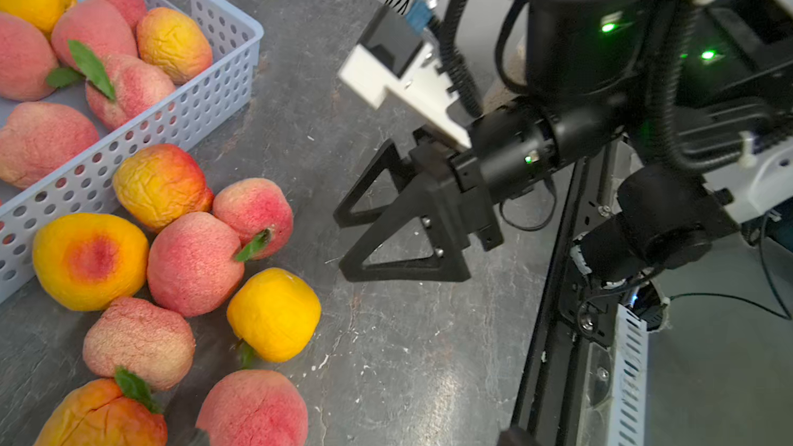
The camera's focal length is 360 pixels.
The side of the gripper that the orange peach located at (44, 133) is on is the left.
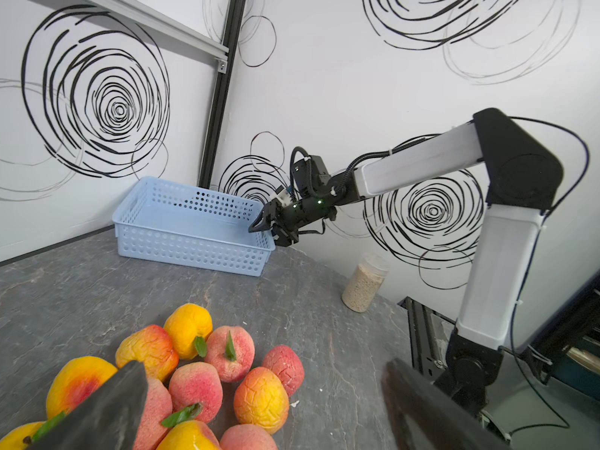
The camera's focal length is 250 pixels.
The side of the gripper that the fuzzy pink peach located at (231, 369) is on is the left.
